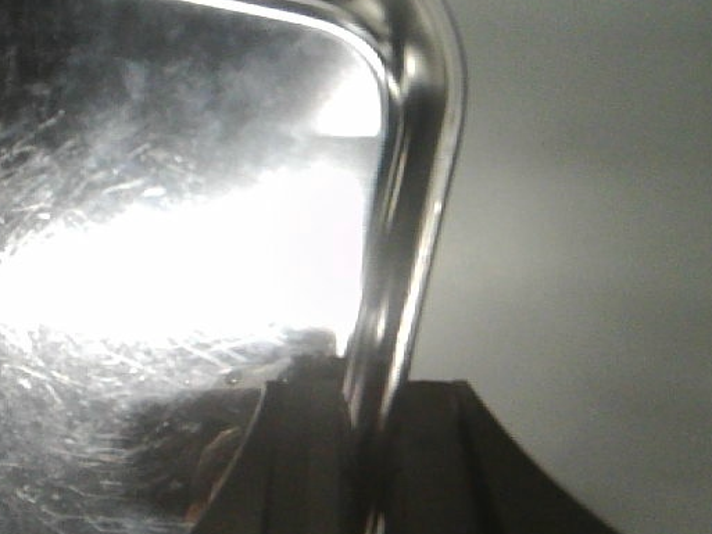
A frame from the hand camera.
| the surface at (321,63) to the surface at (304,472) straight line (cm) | 7.8 |
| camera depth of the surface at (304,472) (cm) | 8.8 |
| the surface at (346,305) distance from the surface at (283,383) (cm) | 2.2 |
